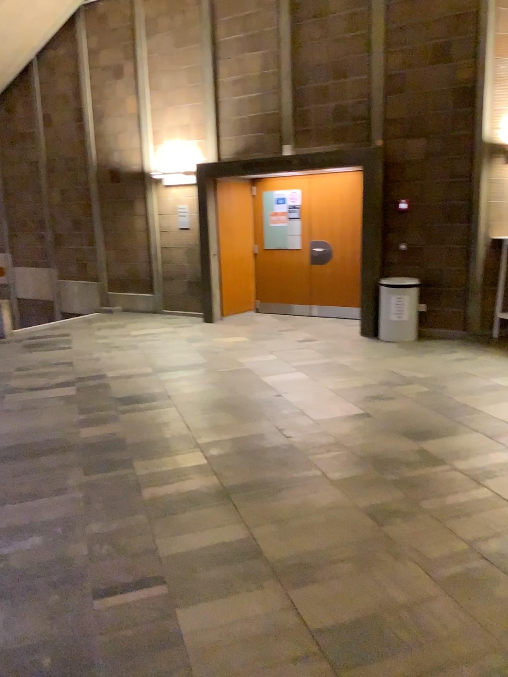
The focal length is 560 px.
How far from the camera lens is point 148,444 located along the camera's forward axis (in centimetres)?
381

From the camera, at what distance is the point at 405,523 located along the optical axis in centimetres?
276

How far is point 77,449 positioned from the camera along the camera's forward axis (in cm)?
376

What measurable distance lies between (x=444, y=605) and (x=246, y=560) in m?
0.84

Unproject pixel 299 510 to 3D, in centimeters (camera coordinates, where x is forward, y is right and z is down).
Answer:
(292, 24, 93)

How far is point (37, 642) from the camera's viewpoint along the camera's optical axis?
6.77 ft

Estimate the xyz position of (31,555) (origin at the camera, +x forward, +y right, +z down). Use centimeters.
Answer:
(260, -102, 104)

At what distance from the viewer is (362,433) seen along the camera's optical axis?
390 cm

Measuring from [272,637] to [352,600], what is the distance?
368mm

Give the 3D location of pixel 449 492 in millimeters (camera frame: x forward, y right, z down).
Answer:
(3051, 1069, 873)

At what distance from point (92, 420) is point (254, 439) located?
1.29 meters

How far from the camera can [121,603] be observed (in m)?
2.25

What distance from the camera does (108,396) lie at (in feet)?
15.8

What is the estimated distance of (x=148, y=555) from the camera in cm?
256

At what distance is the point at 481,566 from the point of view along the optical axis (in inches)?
95.6

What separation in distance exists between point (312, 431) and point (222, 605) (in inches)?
73.6

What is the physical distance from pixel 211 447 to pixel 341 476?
0.92 metres
